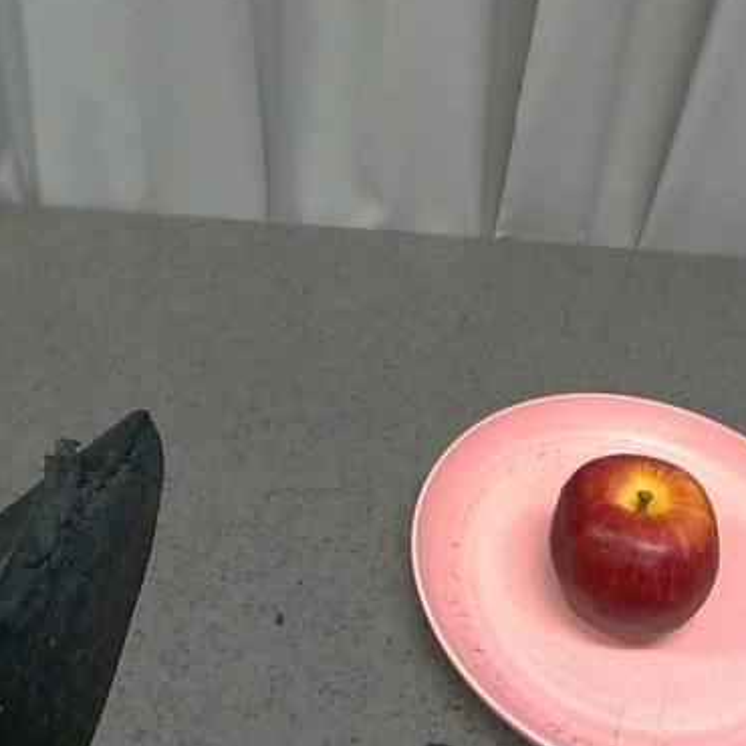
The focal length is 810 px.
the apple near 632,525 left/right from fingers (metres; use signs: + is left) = -0.086
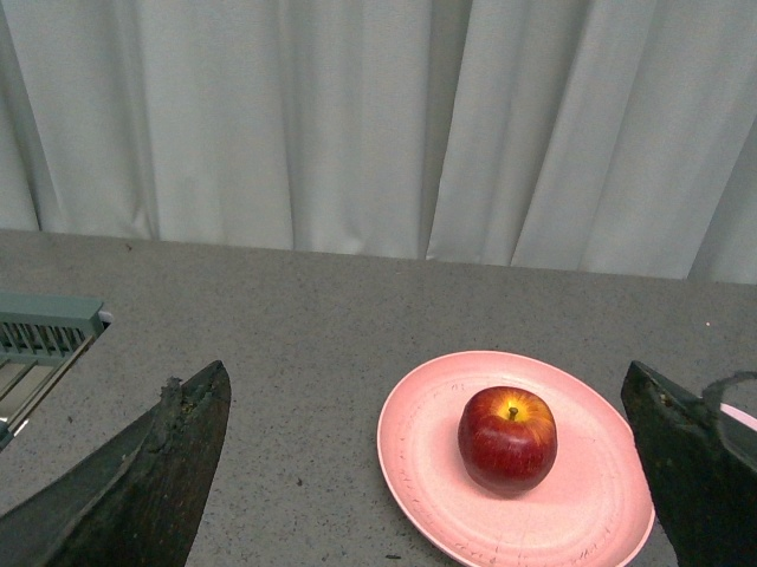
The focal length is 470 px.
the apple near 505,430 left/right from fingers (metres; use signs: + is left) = -0.086
